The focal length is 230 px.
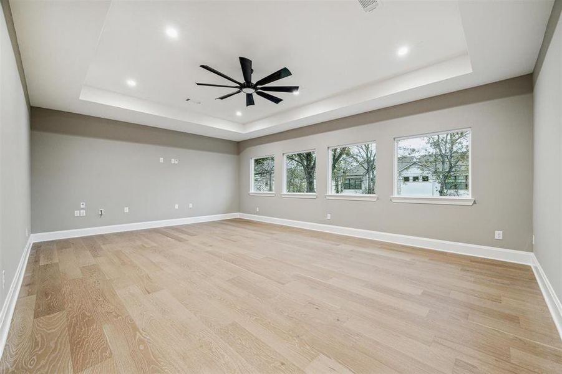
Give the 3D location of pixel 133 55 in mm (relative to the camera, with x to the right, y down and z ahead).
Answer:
(-1986, -1764, 3154)

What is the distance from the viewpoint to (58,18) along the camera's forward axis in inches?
85.6

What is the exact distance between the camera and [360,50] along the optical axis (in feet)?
10.1

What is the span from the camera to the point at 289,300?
213 cm

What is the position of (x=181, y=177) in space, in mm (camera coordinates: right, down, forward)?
(-2739, -248, 6445)

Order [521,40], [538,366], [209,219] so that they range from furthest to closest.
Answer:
1. [209,219]
2. [521,40]
3. [538,366]

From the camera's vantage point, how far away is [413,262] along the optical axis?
3.23 m

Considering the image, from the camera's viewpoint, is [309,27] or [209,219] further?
[209,219]

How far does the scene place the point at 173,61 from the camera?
3.31 m

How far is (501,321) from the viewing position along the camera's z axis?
181cm

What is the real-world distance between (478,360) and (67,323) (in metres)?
2.81

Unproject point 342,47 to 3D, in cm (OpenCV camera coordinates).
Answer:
(78, -179, 301)

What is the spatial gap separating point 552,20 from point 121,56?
15.3ft

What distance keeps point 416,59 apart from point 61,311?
15.9 feet

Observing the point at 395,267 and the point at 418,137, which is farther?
the point at 418,137

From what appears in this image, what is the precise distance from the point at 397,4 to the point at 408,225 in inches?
130

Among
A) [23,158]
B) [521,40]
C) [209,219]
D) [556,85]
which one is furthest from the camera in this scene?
[209,219]

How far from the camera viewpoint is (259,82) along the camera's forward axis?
342 cm

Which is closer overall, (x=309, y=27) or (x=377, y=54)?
(x=309, y=27)

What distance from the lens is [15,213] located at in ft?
7.92

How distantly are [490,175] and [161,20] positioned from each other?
15.5 feet

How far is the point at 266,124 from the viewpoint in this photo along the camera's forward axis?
606cm

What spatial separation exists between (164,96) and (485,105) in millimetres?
5507
